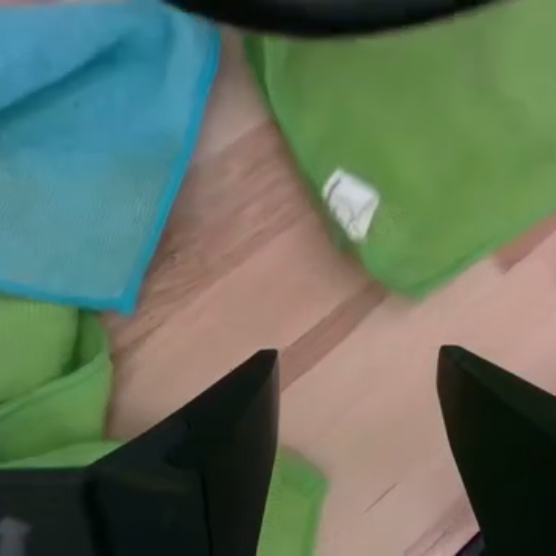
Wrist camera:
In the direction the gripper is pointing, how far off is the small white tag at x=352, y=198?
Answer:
14.0 centimeters ahead.
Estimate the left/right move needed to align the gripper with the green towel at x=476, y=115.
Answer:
7.5 centimeters to the right, approximately.
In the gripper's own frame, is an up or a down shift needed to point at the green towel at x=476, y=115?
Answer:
Shift up.
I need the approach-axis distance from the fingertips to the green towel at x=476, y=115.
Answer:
About 17.5 centimeters, forward only.
